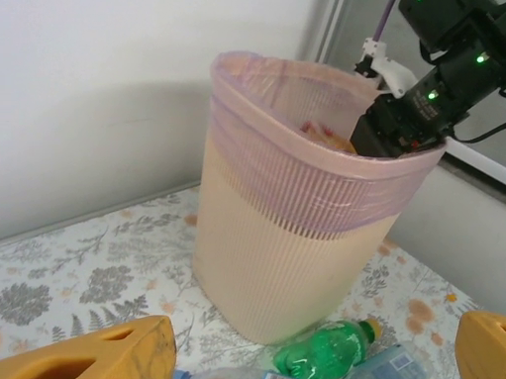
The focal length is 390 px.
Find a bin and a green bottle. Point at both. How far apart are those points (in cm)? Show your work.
Bin: at (282, 247), depth ≈ 40.7 cm
Green bottle: at (327, 351), depth ≈ 46.6 cm
Offset in the image plane ≈ 14.3 cm
Depth offset = 46.6 − 40.7 = 5.9 cm
Distance = √(offset in the image plane² + depth offset²) = √(14.3² + 5.9²) = 15.5 cm
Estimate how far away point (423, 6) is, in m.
0.38
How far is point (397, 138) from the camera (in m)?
0.43
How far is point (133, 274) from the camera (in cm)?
53.1
